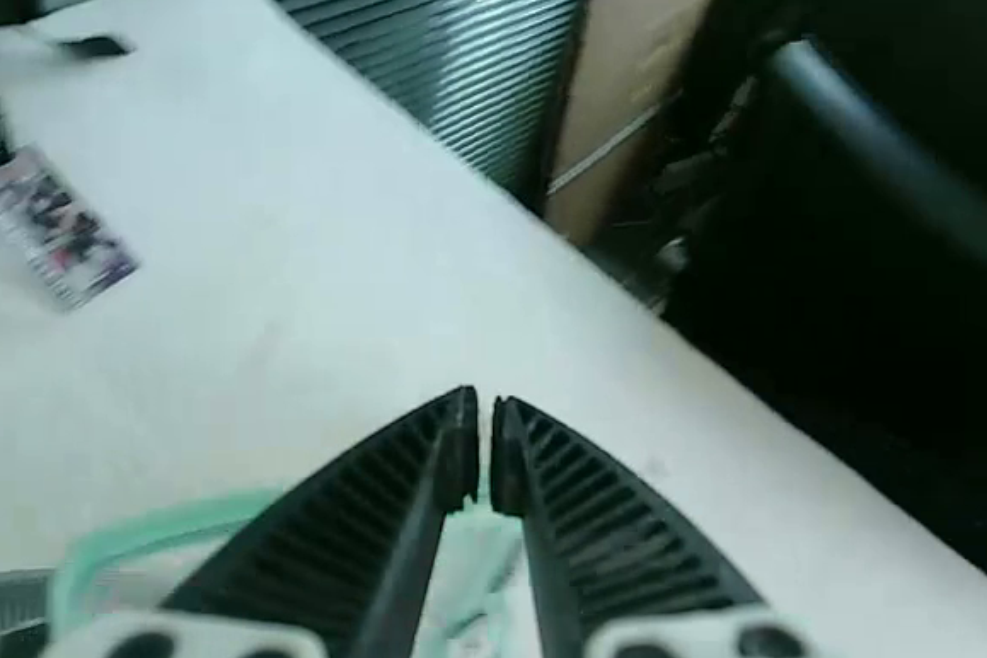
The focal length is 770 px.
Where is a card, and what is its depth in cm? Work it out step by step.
Location: (75, 253)
Opposite edges: (21, 247), (77, 195)
Apparent size = √((77 - 21)² + (247 - 195)²) = 76 px
True size ≈ 4.6 cm
Distance = focal length · true size / apparent size = 770 · 4.6 / 76 = 46.6 cm
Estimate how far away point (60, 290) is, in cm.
45.8
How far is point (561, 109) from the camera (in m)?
1.328
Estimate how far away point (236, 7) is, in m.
0.680
